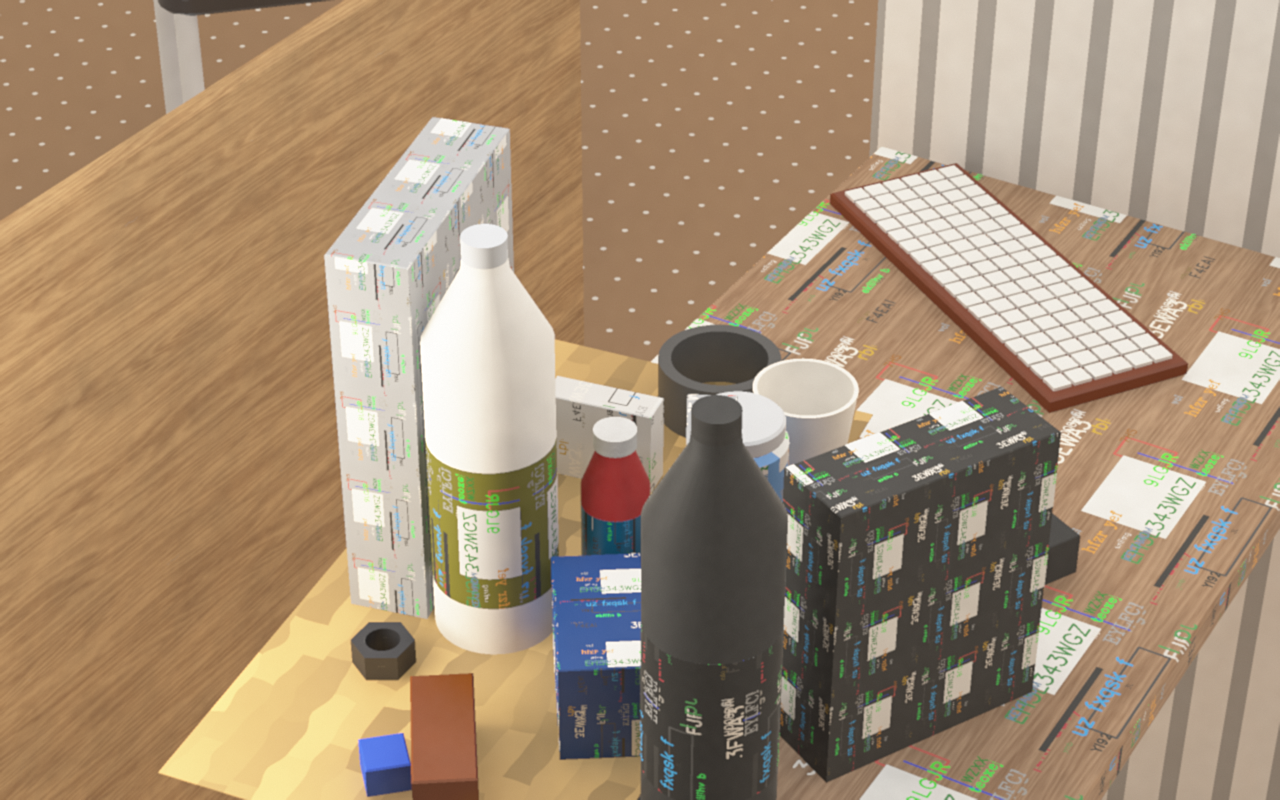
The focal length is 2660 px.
is the box near x=914, y=579 further away than 4 m from cam
Answer yes or no. No.
Which one's further back, the nut near x=383, y=651 or the spot at x=330, y=480? The spot at x=330, y=480.
So how far away from us is the spot at x=454, y=712 in this picture in m? Approx. 1.72 m.
Looking at this photo, what's the depth of the spot at x=1136, y=683 in m? Approx. 1.82 m.
Please report the distance between the lens and the block near x=385, y=764. (in m) Approx. 1.72 m.
